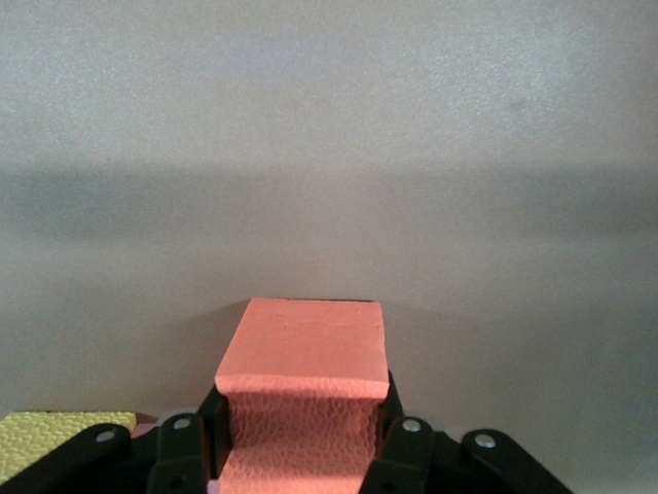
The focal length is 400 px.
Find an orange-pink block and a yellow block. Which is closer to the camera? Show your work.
Orange-pink block: pixel (302, 376), depth: about 13.5 cm
Yellow block: pixel (31, 434), depth: about 18.1 cm
Compare the depths: 13.5 < 18.1
Closer: orange-pink block
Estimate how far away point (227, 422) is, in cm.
13.6
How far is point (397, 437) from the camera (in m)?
0.110
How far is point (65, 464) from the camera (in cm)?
9.5
